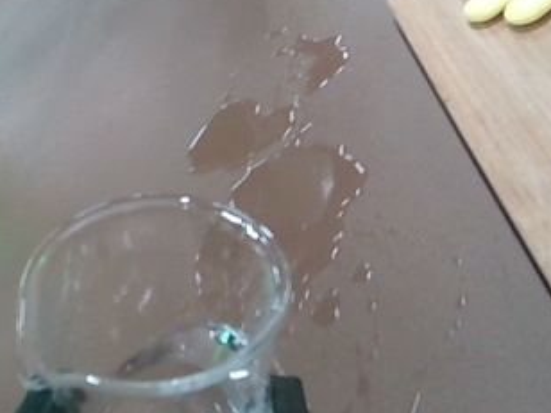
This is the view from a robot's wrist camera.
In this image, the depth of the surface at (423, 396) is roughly 26.8 centimeters.
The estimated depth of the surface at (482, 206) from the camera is 30.9 centimeters.
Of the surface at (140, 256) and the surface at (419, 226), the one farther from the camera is the surface at (419, 226).
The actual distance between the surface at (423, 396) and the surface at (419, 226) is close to 8.3 centimeters.
